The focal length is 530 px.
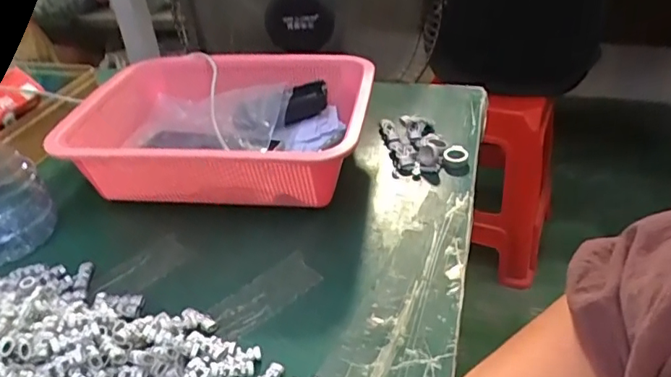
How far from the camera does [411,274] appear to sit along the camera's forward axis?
1.435ft

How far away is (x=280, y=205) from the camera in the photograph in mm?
509

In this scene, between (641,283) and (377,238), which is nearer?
(641,283)

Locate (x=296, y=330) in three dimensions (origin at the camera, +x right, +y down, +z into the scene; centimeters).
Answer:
(-3.0, 10.7, 39.7)

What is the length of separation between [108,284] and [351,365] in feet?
0.749

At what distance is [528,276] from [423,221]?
1032 mm

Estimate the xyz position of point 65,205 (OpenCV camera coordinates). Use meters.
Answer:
(-0.275, 0.017, 0.539)

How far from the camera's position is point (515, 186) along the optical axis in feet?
4.123

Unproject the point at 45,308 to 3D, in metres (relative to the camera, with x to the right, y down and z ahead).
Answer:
(-0.215, 0.089, 0.392)

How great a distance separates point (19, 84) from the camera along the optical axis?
0.575 meters

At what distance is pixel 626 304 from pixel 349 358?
7.16 inches

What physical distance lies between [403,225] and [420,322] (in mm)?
113

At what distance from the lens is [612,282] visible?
307 millimetres

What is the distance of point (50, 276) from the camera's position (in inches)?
17.83

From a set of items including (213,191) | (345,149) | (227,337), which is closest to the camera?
(227,337)

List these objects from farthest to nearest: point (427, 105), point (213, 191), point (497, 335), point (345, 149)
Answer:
point (497, 335), point (427, 105), point (213, 191), point (345, 149)

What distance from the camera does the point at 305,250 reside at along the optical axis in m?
0.466

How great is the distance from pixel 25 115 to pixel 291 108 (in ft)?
0.972

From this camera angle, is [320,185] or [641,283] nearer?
[641,283]

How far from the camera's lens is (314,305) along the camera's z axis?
16.56 inches

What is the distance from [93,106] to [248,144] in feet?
0.582

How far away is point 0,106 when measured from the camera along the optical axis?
550mm

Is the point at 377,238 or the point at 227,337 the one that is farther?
the point at 377,238
